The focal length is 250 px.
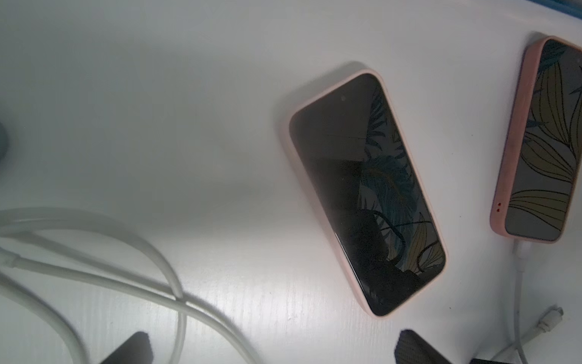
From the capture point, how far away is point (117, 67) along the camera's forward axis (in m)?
0.132

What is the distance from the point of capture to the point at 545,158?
223 mm

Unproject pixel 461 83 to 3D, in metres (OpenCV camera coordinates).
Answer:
(0.127, -0.068, 0.204)

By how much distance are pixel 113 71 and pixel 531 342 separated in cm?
39.0

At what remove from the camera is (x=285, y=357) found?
168mm

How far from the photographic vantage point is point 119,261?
13.5 centimetres

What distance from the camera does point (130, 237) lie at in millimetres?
136

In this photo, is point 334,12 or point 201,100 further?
point 334,12

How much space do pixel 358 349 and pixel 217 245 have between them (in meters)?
0.130

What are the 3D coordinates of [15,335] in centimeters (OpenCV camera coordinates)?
(-14.6, 7.6, 11.9)

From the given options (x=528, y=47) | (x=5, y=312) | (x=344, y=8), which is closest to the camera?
(x=5, y=312)

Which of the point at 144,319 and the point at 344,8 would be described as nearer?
the point at 144,319

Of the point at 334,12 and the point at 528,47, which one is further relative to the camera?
the point at 528,47

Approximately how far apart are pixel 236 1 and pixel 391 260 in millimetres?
183

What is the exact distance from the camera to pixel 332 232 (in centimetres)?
17.3

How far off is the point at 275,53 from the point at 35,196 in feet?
0.496

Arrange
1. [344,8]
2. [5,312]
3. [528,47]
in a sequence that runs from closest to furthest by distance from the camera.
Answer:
[5,312], [344,8], [528,47]

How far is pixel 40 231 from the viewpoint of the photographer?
0.402 feet

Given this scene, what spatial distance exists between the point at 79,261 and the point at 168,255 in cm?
4.6

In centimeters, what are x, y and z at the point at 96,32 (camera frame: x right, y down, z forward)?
(-10.2, -7.3, 12.9)

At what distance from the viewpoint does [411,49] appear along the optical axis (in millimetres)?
190

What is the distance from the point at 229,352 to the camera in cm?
15.6

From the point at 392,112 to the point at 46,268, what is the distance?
0.220 m
